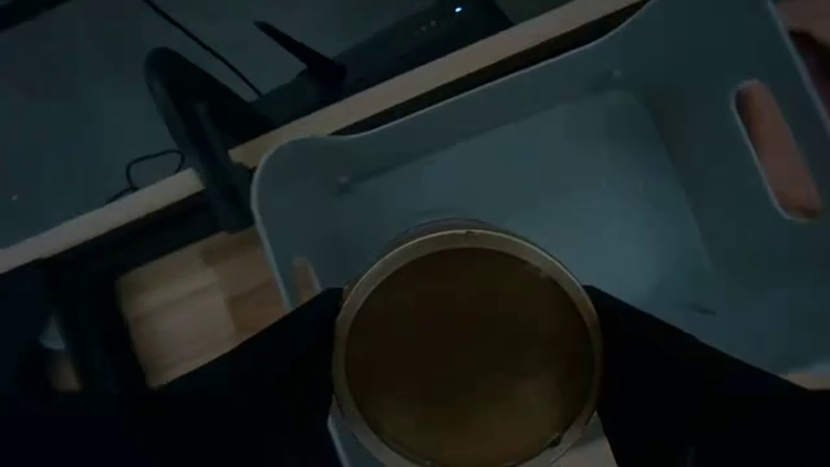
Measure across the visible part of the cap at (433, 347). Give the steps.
True span: about 5.6 cm
Endpoints: (335, 347), (601, 347)
Apparent span = 601 - 335 = 266 px
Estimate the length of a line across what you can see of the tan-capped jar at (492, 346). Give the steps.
True span: about 5.6 cm
Endpoints: (333, 346), (602, 346)
Apparent span = 602 - 333 = 269 px
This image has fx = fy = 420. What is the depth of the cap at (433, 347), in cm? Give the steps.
Distance from the camera = focal length * true span / apparent span = 420 * 5.6 / 266 = 8.8 cm
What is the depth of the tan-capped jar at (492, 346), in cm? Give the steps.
Distance from the camera = focal length * true span / apparent span = 420 * 5.6 / 269 = 8.7 cm
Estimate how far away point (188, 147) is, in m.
0.192
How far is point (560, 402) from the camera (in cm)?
9.0
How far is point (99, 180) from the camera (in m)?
1.104
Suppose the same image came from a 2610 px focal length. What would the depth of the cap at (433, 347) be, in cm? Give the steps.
Distance from the camera = focal length * true span / apparent span = 2610 * 5.6 / 266 = 54.9 cm
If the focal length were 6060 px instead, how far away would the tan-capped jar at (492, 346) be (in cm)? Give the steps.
Distance from the camera = focal length * true span / apparent span = 6060 * 5.6 / 269 = 126.2 cm
